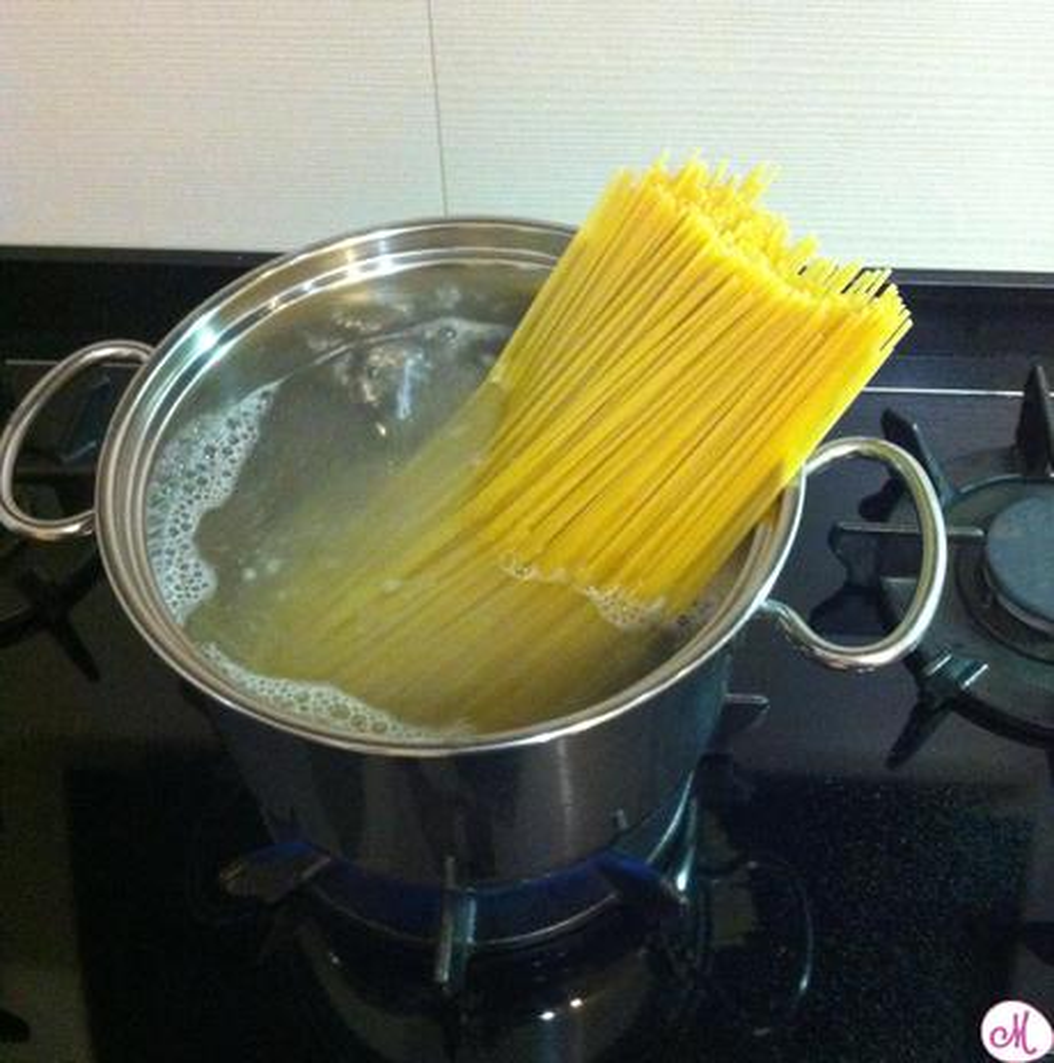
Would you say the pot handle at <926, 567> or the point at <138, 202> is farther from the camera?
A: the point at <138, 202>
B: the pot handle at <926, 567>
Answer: A
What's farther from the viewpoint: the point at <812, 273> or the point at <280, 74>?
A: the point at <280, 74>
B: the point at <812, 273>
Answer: A
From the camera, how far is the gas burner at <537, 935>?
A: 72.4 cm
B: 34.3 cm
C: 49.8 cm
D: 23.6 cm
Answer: A
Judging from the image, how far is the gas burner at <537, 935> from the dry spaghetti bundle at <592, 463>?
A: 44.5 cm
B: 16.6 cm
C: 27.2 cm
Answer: B
